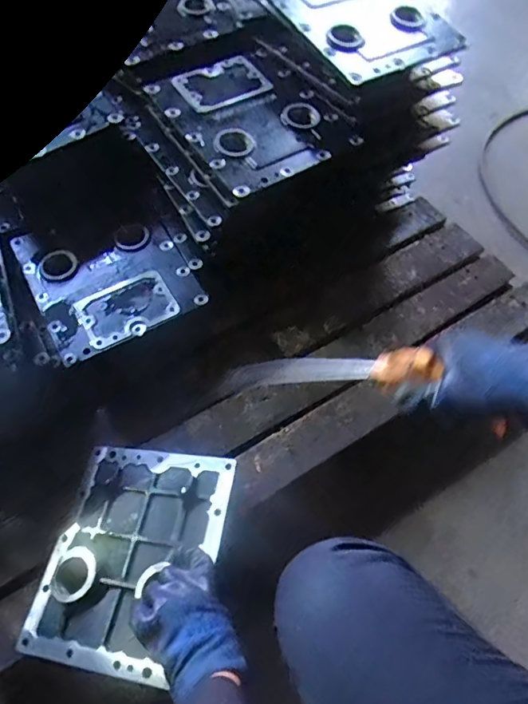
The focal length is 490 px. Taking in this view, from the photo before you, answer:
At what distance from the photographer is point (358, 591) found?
1.201 feet

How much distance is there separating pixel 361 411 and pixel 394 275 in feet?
0.931

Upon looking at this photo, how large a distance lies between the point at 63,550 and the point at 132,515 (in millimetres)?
93

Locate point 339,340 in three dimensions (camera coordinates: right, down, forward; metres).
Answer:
(0.123, -0.019, 0.795)

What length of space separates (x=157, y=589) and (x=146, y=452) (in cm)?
20.1

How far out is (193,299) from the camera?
70.1 centimetres

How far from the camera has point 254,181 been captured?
63.8 centimetres

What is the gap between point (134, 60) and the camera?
74.6cm

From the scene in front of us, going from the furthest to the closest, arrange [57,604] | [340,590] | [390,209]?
[390,209], [57,604], [340,590]

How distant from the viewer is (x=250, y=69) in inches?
29.59

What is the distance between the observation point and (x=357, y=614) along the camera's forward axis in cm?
36.1

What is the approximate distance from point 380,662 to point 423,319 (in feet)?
1.936

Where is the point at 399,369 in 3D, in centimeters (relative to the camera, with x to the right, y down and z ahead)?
(12.0, 1.5, 43.2)

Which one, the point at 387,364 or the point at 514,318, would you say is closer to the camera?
the point at 387,364

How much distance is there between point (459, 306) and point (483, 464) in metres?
0.274

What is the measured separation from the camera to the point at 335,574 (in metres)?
0.376

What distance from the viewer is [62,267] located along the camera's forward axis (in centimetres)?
72.2

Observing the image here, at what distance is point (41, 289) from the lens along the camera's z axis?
70.2 cm

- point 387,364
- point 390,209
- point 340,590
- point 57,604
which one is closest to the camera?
point 340,590

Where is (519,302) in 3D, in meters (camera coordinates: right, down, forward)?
(0.446, -0.087, 0.851)

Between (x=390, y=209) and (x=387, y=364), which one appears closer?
(x=387, y=364)

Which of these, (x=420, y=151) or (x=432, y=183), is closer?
(x=420, y=151)

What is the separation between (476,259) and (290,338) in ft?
1.314
